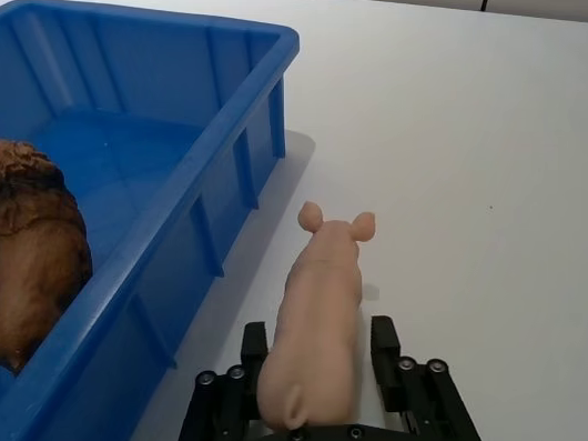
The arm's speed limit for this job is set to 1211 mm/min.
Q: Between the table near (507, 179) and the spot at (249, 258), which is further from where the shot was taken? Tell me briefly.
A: The table near (507, 179) is deeper.
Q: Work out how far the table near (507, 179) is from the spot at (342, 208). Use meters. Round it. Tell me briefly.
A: They're about 0.10 m apart.
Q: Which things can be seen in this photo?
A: Toy pig, blue bin, brown figure, gripper fingers, white surface
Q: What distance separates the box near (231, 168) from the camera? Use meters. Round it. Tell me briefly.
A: Somewhere near 0.20 m.
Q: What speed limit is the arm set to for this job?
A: The arm's speed limit is set to 1211 mm/min.
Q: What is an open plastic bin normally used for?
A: It is used for storing, sorting or carrying items.
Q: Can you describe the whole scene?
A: A pink toy pig sits between two black gripper fingers on a white surface, facing away from the camera. To the left is a blue plastic bin with a brown, textured figure inside it, partly cut off by the edge of the photo.
